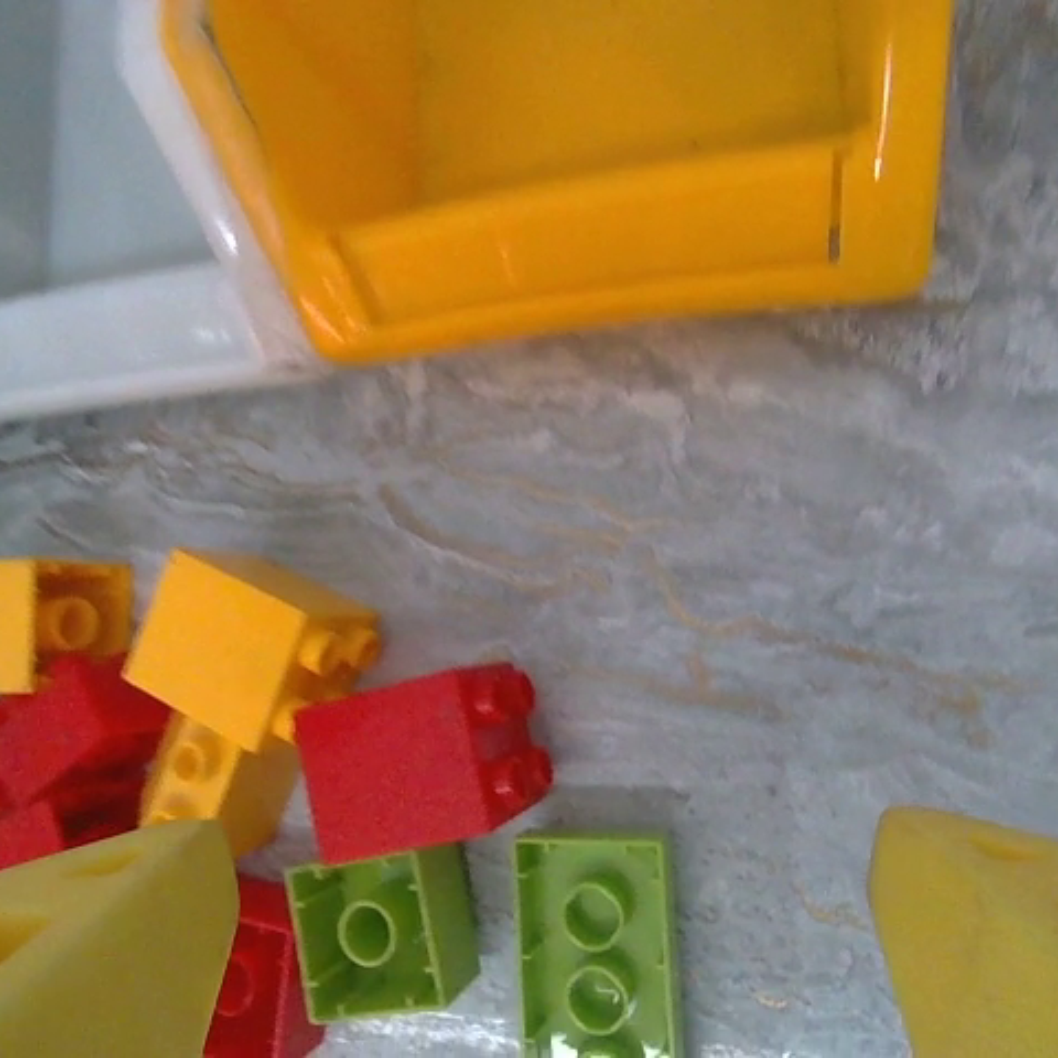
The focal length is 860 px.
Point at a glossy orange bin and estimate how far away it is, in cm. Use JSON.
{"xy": [455, 170], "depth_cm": 20.7}
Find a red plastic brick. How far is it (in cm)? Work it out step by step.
Location: (424, 761)
Edges: (308, 786), (530, 739)
Apparent span = sqrt((530 - 308)^2 + (786 - 739)^2) = 227 px
Physical span: about 4.6 cm
Depth = focal length * physical span / apparent span = 860 * 4.6 / 227 = 17.4 cm
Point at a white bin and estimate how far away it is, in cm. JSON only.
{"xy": [27, 270], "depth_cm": 24.0}
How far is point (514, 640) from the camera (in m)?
0.196
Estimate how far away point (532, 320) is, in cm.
16.5
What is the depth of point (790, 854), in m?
0.172
